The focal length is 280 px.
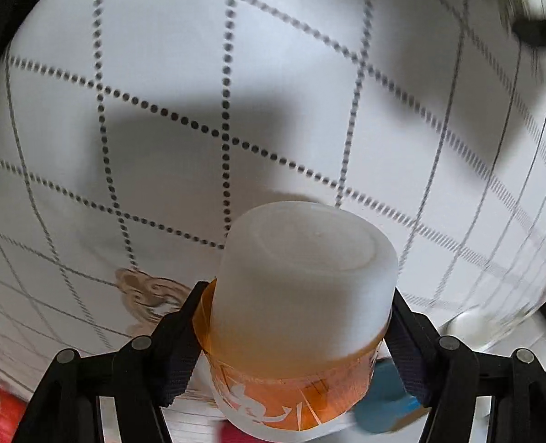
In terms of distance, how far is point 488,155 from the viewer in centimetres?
15.6

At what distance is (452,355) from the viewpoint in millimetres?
62

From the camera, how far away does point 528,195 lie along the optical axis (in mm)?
188

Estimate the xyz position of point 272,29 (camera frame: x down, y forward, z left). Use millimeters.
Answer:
(-86, 104, 2)

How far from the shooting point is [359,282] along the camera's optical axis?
82mm

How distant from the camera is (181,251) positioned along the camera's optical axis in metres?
0.169

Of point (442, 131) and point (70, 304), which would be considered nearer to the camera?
point (442, 131)

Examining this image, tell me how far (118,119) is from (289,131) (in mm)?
87

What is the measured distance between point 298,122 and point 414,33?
0.081 meters

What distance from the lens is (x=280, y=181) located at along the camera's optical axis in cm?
15.0

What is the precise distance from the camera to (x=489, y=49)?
0.364ft

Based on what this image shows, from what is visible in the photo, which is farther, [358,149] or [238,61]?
[358,149]

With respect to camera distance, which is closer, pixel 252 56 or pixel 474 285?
pixel 252 56

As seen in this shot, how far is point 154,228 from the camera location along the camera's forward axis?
0.156 m

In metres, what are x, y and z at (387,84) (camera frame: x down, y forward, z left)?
(-0.071, 0.124, -0.058)

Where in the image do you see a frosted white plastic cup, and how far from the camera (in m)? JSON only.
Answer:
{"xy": [301, 296], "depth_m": 0.079}

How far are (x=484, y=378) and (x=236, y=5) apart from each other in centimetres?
16.6

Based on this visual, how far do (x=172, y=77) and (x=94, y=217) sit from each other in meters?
0.095
